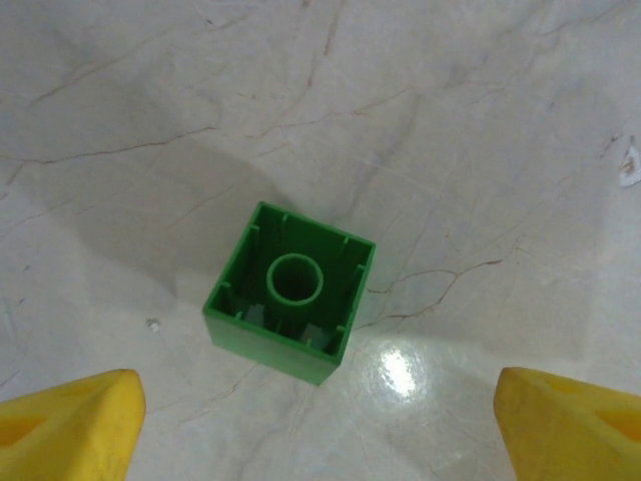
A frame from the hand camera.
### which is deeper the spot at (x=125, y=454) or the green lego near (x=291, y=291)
green lego near (x=291, y=291)

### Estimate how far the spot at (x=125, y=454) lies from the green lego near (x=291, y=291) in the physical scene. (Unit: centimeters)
5.3

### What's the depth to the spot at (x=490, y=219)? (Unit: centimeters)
10.2

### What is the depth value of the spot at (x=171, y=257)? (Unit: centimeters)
11.5

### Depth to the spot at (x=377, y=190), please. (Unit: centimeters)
10.4

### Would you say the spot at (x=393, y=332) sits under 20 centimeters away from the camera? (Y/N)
Y

